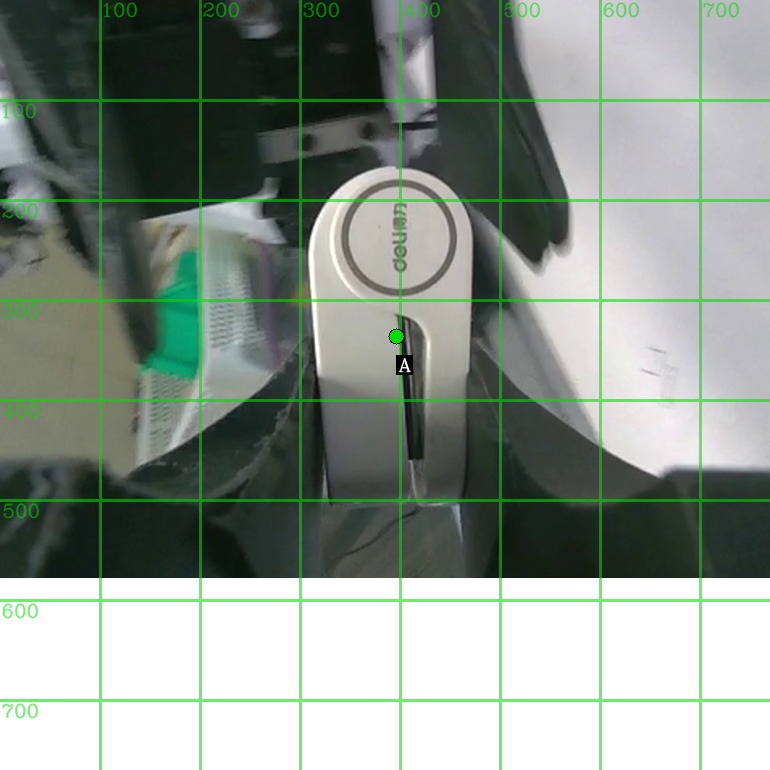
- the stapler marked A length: 0.065 m
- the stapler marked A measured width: 0.029 m
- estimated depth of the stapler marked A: 0.116 m
